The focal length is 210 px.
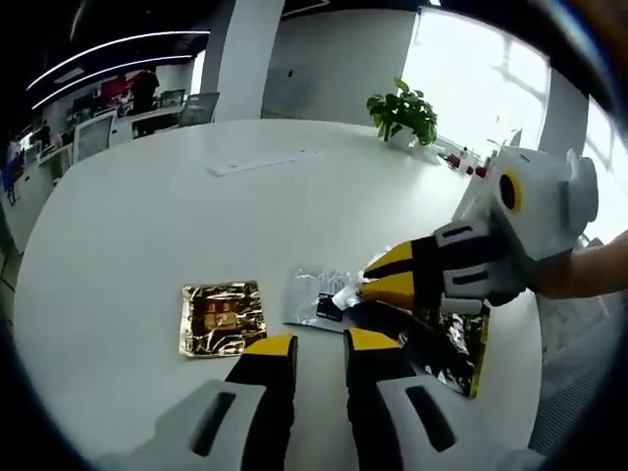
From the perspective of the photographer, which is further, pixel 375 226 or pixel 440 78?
pixel 440 78

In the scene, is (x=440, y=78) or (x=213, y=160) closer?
(x=213, y=160)

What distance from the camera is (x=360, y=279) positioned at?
7.47 inches

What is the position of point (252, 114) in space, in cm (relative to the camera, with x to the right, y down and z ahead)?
(-93.4, -172.3, 249.0)

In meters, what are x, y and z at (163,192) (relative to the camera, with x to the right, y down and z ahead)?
(-0.235, -0.064, 0.246)

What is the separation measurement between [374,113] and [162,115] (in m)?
2.038

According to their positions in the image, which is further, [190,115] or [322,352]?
[190,115]

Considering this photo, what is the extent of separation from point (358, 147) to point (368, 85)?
7.082 feet

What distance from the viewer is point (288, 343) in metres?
0.099

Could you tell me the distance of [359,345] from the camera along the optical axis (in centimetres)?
8.3

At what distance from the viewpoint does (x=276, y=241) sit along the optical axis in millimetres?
211

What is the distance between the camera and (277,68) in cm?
262.7

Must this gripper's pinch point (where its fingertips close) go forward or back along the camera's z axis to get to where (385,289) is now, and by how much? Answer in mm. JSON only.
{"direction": "forward", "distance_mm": 21}

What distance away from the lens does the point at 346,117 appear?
2.423 m

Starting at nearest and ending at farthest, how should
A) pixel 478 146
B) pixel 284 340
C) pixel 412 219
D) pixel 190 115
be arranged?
pixel 284 340 → pixel 412 219 → pixel 190 115 → pixel 478 146

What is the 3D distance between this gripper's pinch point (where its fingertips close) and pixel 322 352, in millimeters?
32

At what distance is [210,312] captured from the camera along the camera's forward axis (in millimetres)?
133

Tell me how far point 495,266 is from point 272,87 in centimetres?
386.7

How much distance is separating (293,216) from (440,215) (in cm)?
28.4

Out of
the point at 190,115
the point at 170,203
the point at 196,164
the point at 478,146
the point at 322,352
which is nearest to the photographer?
the point at 322,352

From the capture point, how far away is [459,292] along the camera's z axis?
0.110 m

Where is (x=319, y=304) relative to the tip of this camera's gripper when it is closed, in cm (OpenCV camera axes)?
(0.3, 0.5, 3.6)

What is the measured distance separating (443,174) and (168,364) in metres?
0.929

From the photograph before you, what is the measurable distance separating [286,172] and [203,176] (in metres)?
0.149

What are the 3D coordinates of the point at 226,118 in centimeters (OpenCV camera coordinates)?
(-122.7, -156.0, 225.0)

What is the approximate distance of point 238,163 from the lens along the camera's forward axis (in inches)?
14.38

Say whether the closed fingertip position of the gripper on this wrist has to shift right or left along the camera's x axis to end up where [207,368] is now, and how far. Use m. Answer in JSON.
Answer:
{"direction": "left", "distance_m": 0.070}
